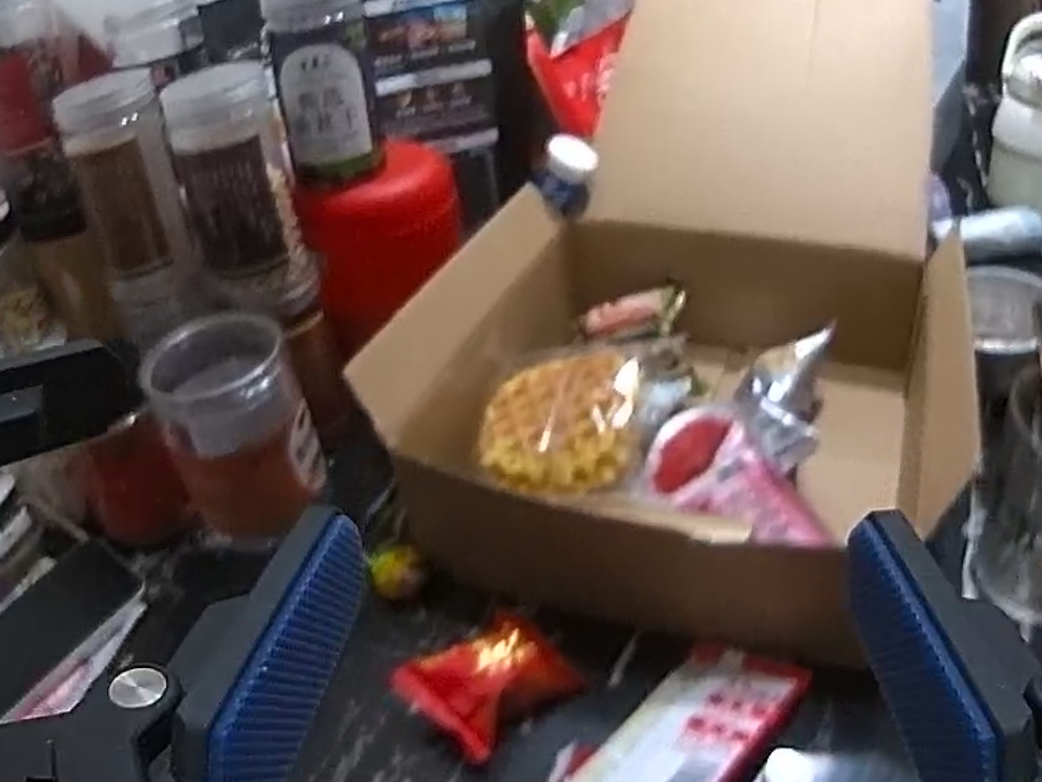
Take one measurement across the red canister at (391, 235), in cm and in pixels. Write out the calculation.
Physical size ≈ 9.1 cm
Edges: (321, 271), (457, 202)
Size in pixels = √((457 − 321)² + (271 − 202)²) = 153 px
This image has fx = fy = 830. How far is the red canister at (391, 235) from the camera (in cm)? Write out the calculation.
Distance from the camera = focal length × physical size / size in pixels = 830 × 9.1 / 153 = 49.4 cm
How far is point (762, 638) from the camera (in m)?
0.343
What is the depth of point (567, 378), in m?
0.423
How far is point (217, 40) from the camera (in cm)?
49.4
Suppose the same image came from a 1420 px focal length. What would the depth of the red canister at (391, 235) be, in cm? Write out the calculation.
Distance from the camera = focal length × physical size / size in pixels = 1420 × 9.1 / 153 = 84.5 cm
